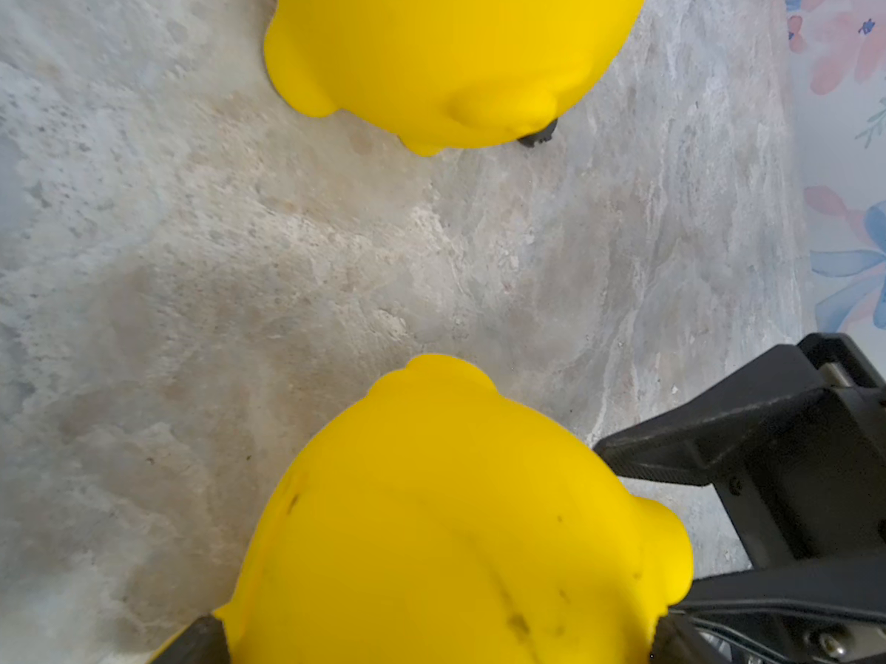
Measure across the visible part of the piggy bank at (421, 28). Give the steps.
True size ≈ 9.7 cm
Endpoints: (268, 28), (630, 28)
Size in the image = 630 - 268 = 362 px
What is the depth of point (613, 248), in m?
0.278
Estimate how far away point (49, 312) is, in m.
0.115
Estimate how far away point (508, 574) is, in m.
0.085
